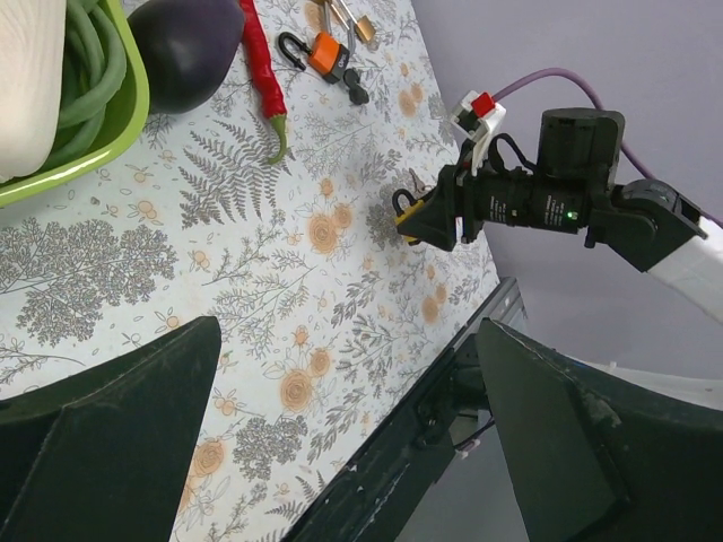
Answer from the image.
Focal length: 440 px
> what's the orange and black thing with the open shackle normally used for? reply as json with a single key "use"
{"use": "locking things shut"}
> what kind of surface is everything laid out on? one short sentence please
it's a white surface printed with grey plants and orange flowers.
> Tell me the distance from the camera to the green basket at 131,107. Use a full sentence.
The estimated depth of the green basket at 131,107 from the camera is 28.0 cm.
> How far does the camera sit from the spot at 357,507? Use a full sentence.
The spot at 357,507 has a depth from the camera of 49.1 cm.
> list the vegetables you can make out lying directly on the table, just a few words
an eggplant, a red chili pepper
